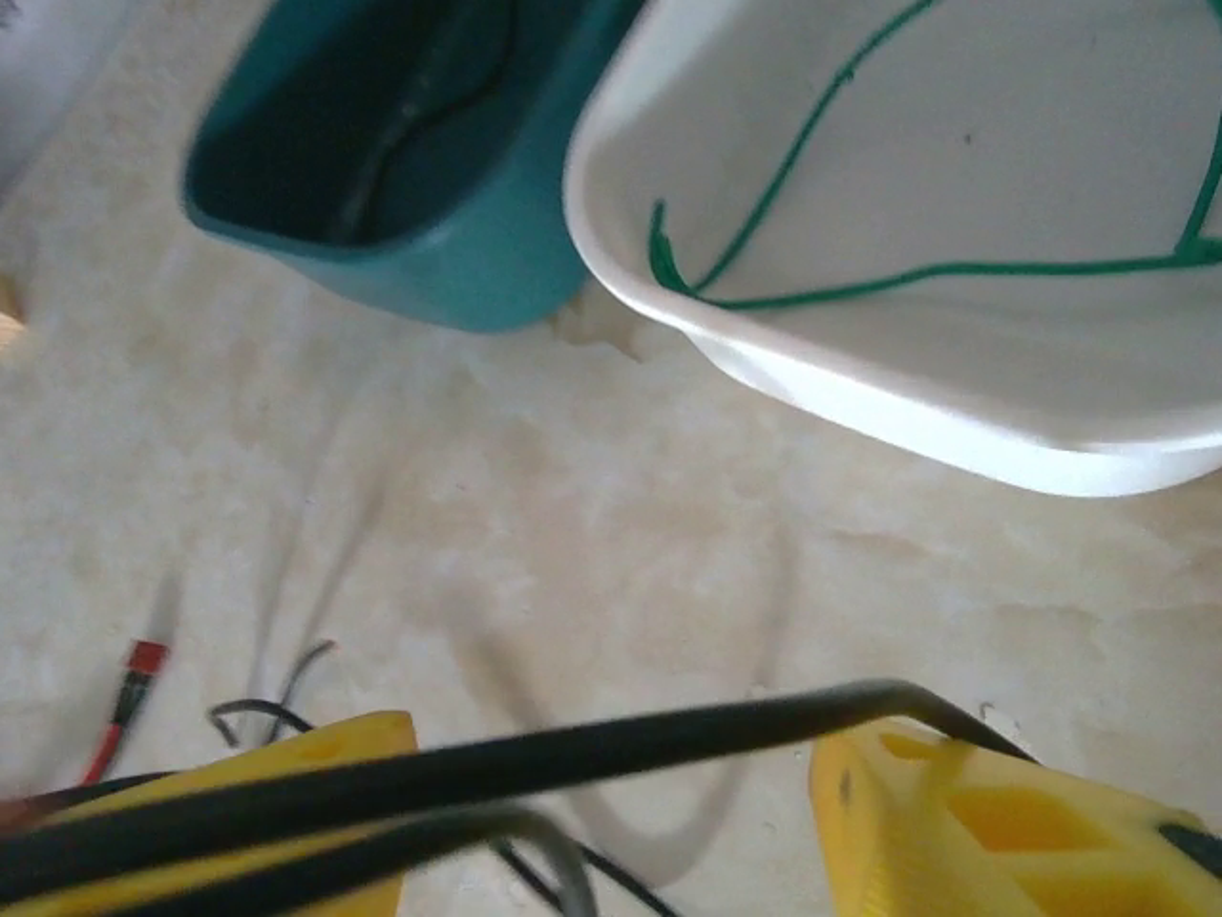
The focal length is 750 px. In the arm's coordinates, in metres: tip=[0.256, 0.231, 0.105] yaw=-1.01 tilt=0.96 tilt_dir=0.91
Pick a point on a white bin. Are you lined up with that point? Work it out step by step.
White bin: pixel (1033, 128)
Going straight down, the gripper lands at: (616, 750)
Offset right in the picture ≈ 0.081 m
Offset up in the picture ≈ 0.156 m
Picture right, in the arm's axes = (cos(yaw), sin(yaw)) = (cos(-1.01), sin(-1.01)) = (0.532, -0.847)
Picture up, in the arm's axes = (-sin(yaw), cos(yaw)) = (0.847, 0.532)
Move = offset right × picture right + offset up × picture up = 0.081 × (0.532, -0.847) + 0.156 × (0.847, 0.532) = (0.175, 0.014) m
Target = tip + move = (0.256, 0.231) + (0.175, 0.014) = (0.431, 0.245) m
Length of the move = √(0.175² + 0.014²) = 0.176 m
Lined up (within 0.02 m)? 0.176 ≥ 0.02, so no
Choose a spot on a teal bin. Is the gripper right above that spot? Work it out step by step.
Teal bin: pixel (379, 148)
Going straight down, the gripper lands at: (616, 750)
Offset right in the picture ≈ -0.149 m
Offset up in the picture ≈ 0.251 m
Picture right, in the arm's axes = (cos(yaw), sin(yaw)) = (cos(-1.01), sin(-1.01)) = (0.532, -0.847)
Picture up, in the arm's axes = (-sin(yaw), cos(yaw)) = (0.847, 0.532)
Move = offset right × picture right + offset up × picture up = -0.149 × (0.532, -0.847) + 0.251 × (0.847, 0.532) = (0.133, 0.260) m
Target = tip + move = (0.256, 0.231) + (0.133, 0.260) = (0.389, 0.491) m
Length of the move = √(0.133² + 0.260²) = 0.292 m
Lined up (within 0.02 m)? 0.292 ≥ 0.02, so no
